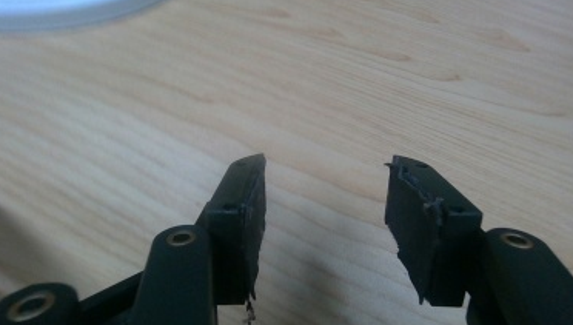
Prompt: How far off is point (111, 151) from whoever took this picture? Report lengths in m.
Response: 0.145 m from the camera.

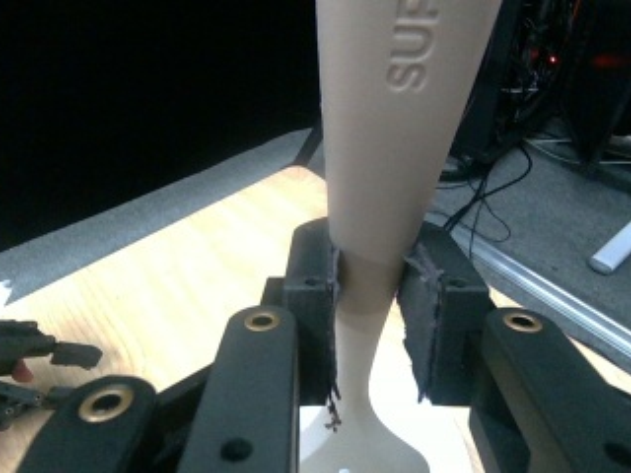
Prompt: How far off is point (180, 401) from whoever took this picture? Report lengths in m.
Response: 0.065 m from the camera.

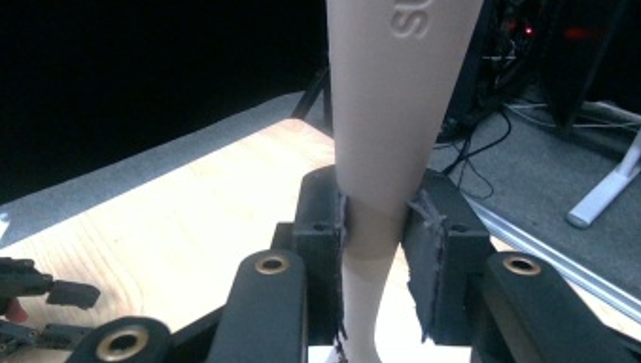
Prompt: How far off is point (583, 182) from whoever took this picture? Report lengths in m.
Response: 1.446 m from the camera.

